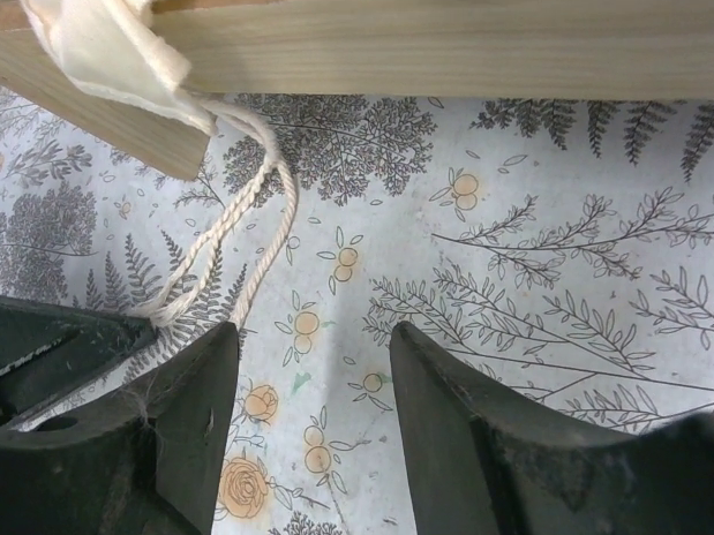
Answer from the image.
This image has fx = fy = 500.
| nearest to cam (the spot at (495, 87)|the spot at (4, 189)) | The spot at (495, 87). |
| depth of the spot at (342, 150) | 0.249 meters. |
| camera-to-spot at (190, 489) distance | 0.093 meters. |
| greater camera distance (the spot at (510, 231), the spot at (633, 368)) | The spot at (510, 231). |
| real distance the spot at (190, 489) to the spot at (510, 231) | 0.158 meters. |
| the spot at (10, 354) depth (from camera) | 0.210 meters. |
